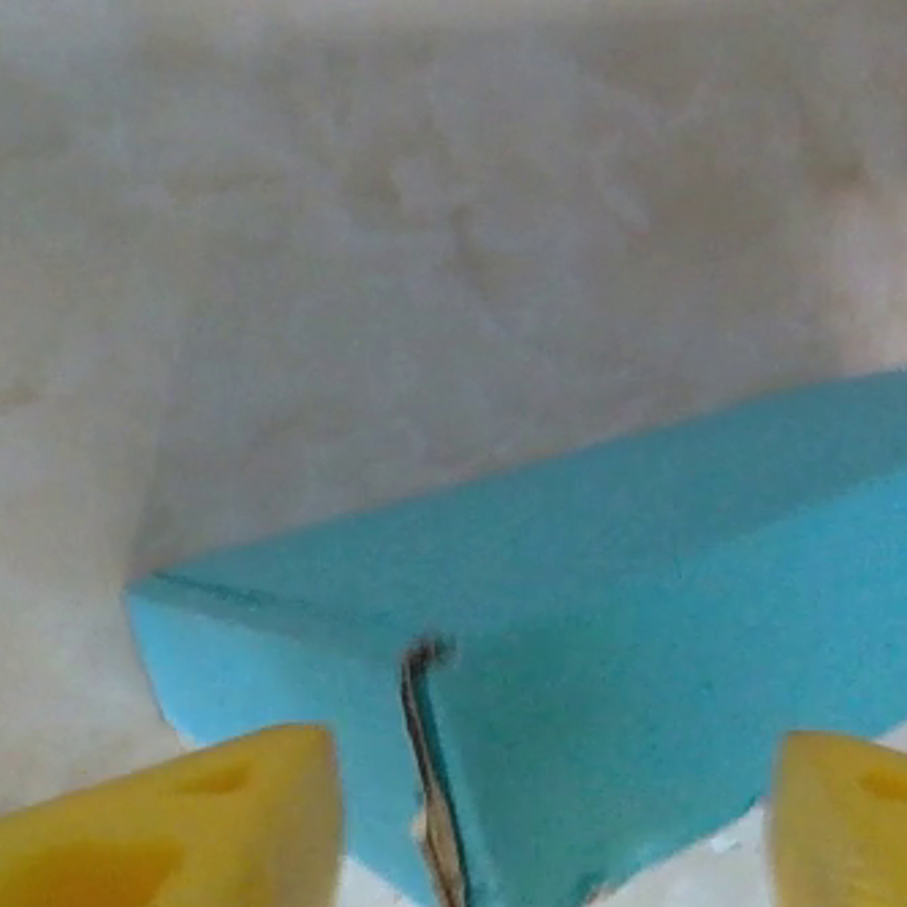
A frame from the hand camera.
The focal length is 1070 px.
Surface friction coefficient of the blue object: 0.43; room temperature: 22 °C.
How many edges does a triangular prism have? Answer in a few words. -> Nine edges
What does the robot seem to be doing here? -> It seems to be reaching down to grasp the object between its fingers.
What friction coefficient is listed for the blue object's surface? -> 0.43
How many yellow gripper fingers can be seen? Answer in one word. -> Two
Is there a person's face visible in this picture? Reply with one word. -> No
